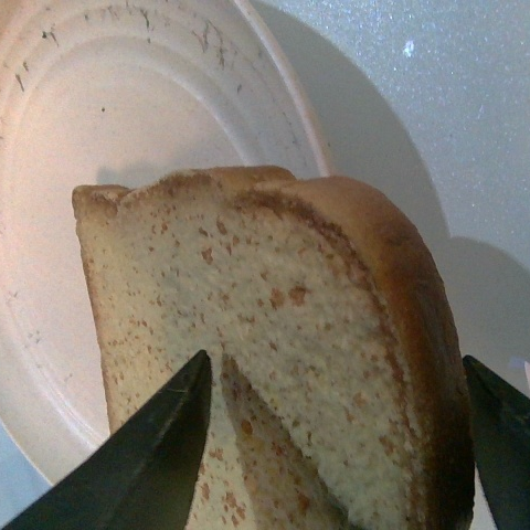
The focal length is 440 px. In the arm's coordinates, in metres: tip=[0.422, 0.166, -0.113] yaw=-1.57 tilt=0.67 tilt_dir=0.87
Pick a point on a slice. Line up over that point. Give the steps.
Slice: pixel (295, 353)
Where the gripper would land: (329, 368)
Gap right in the picture ≈ 0.000 m
Gap up in the picture ≈ 0.008 m
Picture right, in the arm's axes = (cos(yaw), sin(yaw)) = (cos(-1.57), sin(-1.57)) = (0.001, -1.000)
Picture up, in the arm's axes = (-sin(yaw), cos(yaw)) = (1.000, 0.001)
Move = gap right × picture right + gap up × picture up = 0.000 × (0.001, -1.000) + 0.008 × (1.000, 0.001) = (0.008, 0.000) m
New position = tip + move = (0.422, 0.166) + (0.008, 0.000) = (0.430, 0.166) m
Length of the move = √(0.008² + 0.000²) = 0.008 m
Lined up before the move (within 0.02 m)? 0.008 < 0.02, so yes
